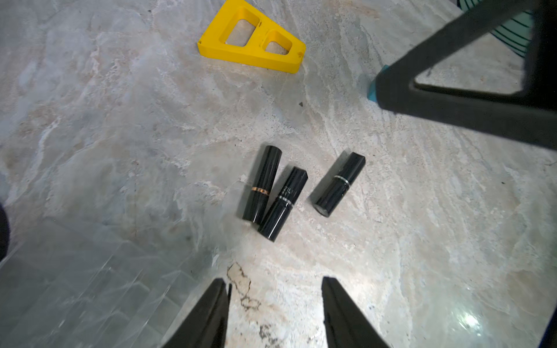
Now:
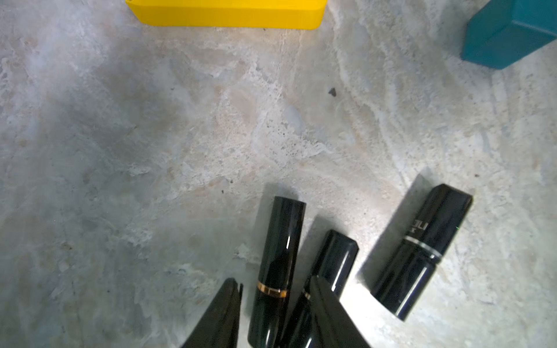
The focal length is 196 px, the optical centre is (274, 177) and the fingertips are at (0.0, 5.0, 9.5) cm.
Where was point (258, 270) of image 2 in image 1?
[251, 189]
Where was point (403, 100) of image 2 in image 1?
[337, 113]
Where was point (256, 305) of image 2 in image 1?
[250, 199]
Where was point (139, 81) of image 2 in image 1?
[195, 82]
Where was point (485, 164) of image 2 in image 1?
[378, 150]
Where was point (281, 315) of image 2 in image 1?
[264, 204]
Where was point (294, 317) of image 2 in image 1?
[271, 208]
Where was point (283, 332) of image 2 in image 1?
[263, 216]
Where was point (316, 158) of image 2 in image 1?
[289, 135]
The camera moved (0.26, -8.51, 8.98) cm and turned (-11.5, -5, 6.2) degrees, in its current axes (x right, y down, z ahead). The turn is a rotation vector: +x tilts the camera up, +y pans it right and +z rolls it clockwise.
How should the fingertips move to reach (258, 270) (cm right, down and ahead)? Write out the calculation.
Same point in image 1: (251, 189)
Lens distortion: small
With the camera's turn undone = (251, 189) rotated by (11.5, 5, -6.2) degrees = (267, 151)
Shift in y = 151 - 270 = -119 px
Pixels from centre = 151 - 177 = -26 px
Depth = (focal length * move down - pixels from centre * move ahead) / shift = (196 * (-8.51) - (-26) * 8.98) / (-119) = (-1667.96 - (-233.48)) / (-119) = -1434.48 / (-119) = 12.1 cm
Right of the camera ≈ -1.0 cm
Down from the camera ≈ 5.4 cm
From the fingertips = (right, down, depth) - fingertips = (-1.0, 5.4, 12.1) - (0.0, 5.0, 9.5) = (-1.0, 0.4, 2.6) cm
Would closing now pinch that exact spot? no
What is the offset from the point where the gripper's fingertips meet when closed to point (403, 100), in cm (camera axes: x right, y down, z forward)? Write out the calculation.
Same point in image 1: (337, 113)
Lens distortion: small
With the camera's turn undone = (337, 113) rotated by (11.5, 5, -6.2) degrees = (353, 54)
Shift in x = 353 - 403 = -50 px
Pixels from centre = 353 - 274 = 79 px
Depth = (focal length * move right - pixels from centre * move ahead) / shift = (196 * 0.26 - 79 * 8.98) / (-50) = (50.96 - 709.42) / (-50) = -658.46 / (-50) = 13.2 cm
Right of the camera ≈ 8.7 cm
Down from the camera ≈ -4.9 cm
From the fingertips = (right, down, depth) - fingertips = (8.7, -4.9, 13.2) - (0.0, 5.0, 9.5) = (8.7, -9.9, 3.7) cm
Would closing now pinch that exact spot? no
